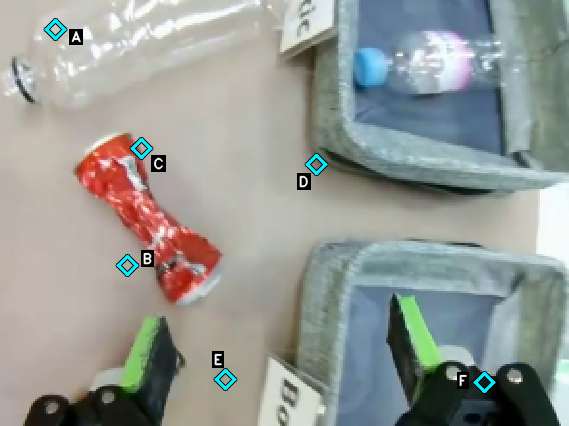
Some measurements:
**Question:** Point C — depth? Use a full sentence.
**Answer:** The picture puts point C at a depth of 11.8 inches.

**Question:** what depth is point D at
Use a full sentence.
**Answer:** From the look of it, point D is 12.9 inches from the camera.

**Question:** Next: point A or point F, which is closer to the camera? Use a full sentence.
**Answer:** Looking at point A and point F, what sits nearer the lens is point F.

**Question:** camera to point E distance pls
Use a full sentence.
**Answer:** The range from the camera to point E is 11.9 inches.

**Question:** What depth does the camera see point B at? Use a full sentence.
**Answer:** Point B appears at a camera distance of 11.5 inches.

